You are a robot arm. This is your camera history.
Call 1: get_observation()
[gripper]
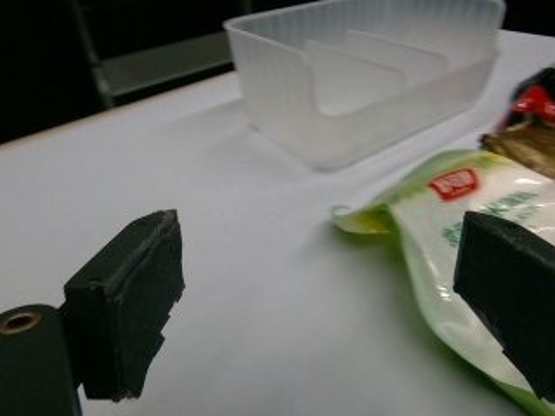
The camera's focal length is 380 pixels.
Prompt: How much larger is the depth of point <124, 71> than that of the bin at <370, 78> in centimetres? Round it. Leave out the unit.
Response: 129

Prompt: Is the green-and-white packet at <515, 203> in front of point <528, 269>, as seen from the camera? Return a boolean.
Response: False

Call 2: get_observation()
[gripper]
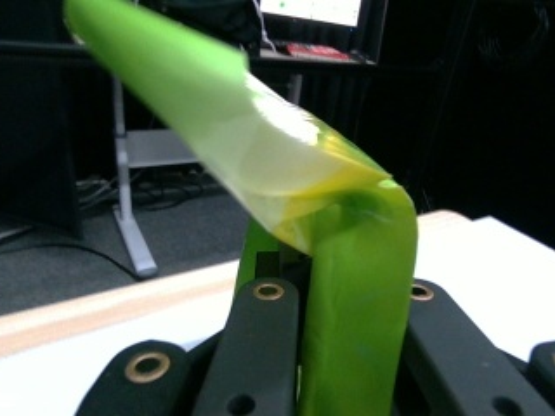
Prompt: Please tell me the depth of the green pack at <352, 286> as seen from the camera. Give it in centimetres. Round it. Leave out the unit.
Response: 7

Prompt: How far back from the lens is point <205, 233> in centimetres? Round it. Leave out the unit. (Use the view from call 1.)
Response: 26

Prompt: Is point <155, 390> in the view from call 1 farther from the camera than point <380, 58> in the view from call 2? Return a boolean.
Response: False

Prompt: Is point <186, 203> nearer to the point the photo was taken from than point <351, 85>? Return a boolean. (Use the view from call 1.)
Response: True

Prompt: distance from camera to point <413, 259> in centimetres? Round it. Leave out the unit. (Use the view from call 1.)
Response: 20

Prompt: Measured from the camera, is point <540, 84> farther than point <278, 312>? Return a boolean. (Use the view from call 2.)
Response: True

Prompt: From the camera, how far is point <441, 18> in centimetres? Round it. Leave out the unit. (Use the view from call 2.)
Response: 129

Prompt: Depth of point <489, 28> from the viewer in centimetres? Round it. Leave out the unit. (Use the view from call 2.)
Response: 127

